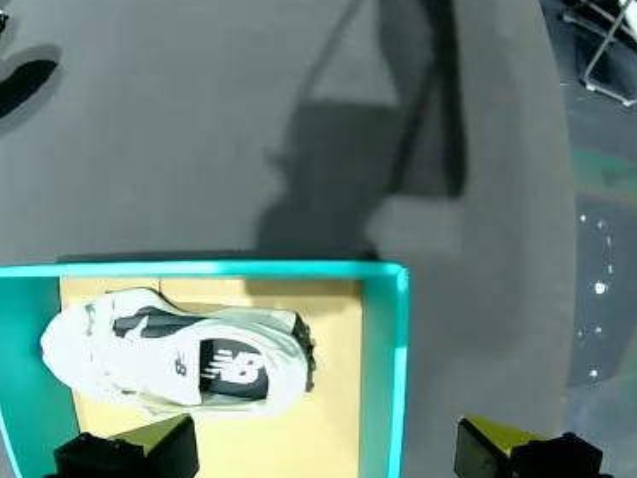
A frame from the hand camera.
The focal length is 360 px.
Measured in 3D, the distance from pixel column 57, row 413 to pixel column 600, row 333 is 171 cm.
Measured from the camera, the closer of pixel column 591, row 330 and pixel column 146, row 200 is pixel column 146, row 200.
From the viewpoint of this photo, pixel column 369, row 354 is 32 cm away.
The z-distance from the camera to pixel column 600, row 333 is 114 cm.
